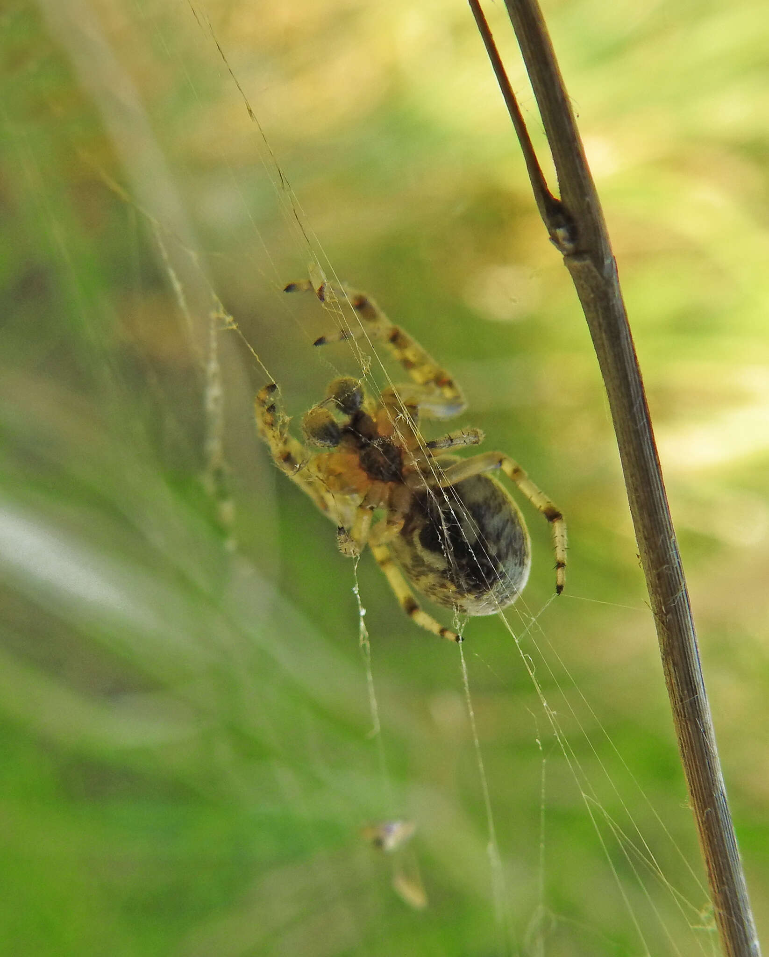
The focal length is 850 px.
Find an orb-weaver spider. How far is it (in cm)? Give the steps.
Position in the image: (410, 482)
Endpoints: (287, 286), (511, 602)
Size in pixels = √((511 - 287)² + (602 - 286)²) = 387 px
Physical size ≈ 1.8 cm
Depth = focal length × physical size / size in pixels = 850 × 1.8 / 387 = 4.0 cm
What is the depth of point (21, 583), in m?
0.055
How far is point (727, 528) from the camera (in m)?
0.057
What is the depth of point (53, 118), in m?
0.051
